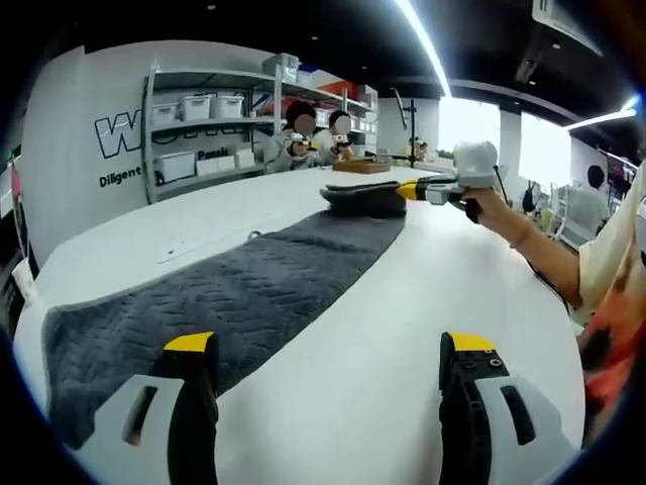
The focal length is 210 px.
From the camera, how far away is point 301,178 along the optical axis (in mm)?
980

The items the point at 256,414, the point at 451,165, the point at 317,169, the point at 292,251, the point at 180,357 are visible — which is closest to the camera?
the point at 180,357

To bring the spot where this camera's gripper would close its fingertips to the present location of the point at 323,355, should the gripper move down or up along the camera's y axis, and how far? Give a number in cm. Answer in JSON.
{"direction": "down", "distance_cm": 3.9}

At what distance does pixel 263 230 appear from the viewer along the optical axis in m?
0.380

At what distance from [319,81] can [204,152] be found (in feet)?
9.258

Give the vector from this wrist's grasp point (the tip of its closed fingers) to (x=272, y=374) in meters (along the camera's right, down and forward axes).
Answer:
(-0.038, 0.047, 0.008)

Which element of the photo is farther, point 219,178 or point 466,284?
point 219,178

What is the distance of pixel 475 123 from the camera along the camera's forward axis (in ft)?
13.002

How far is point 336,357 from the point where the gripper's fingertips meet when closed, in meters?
0.049

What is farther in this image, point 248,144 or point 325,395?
point 248,144

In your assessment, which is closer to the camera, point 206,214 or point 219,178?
point 206,214

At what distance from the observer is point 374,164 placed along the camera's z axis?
1209 millimetres

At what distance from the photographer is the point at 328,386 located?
0.126 metres

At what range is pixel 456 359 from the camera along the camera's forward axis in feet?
0.242

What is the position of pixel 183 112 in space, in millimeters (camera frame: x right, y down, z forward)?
(-1324, -1186, 1361)

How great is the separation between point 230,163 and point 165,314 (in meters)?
2.430

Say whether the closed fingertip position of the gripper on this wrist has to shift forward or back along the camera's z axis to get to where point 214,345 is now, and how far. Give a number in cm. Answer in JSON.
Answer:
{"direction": "back", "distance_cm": 2.6}

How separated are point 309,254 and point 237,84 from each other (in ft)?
9.141

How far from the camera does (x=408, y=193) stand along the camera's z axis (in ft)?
1.177

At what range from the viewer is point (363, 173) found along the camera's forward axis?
114.9 centimetres

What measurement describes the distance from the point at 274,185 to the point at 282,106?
2727 mm

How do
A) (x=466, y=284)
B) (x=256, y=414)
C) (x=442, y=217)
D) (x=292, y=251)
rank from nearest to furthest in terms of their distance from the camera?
(x=256, y=414) → (x=466, y=284) → (x=292, y=251) → (x=442, y=217)

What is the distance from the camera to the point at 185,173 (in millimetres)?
1747

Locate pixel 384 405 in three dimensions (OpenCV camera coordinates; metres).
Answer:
(0.038, 0.110, 0.109)

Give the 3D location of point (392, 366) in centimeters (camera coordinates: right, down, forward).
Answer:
(5.0, 9.5, 13.9)

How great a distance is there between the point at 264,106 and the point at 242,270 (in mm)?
3097

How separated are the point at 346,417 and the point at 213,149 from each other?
9.449ft
